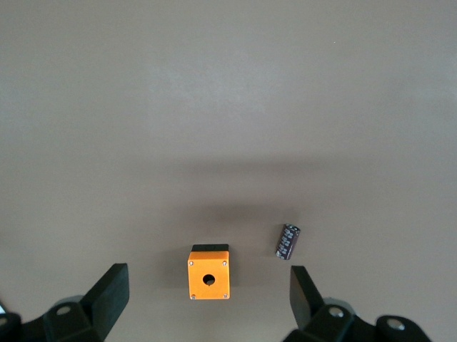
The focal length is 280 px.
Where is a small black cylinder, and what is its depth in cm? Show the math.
Pixel: (287, 241)
Opposite edges: (282, 258), (292, 225)
Span in the image = sqrt((292 - 282)^2 + (258 - 225)^2) = 34 px
Real span ≈ 6.6 cm
Distance = focal length * real span / span in the image = 280 * 6.6 / 34 = 54.4 cm
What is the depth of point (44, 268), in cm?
55.6
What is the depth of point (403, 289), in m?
0.560
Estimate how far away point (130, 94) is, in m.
0.491
